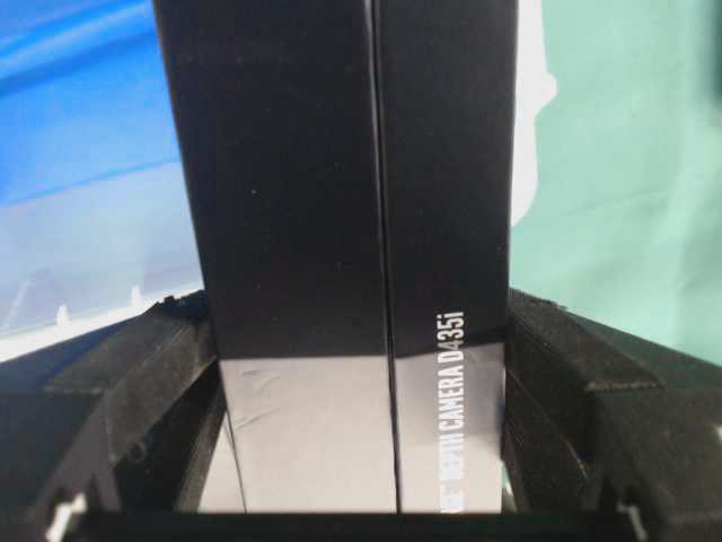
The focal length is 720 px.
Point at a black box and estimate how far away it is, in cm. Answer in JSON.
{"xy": [447, 59], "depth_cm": 11.2}
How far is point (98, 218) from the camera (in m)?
0.426
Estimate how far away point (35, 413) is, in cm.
9.2
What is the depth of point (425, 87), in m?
0.114
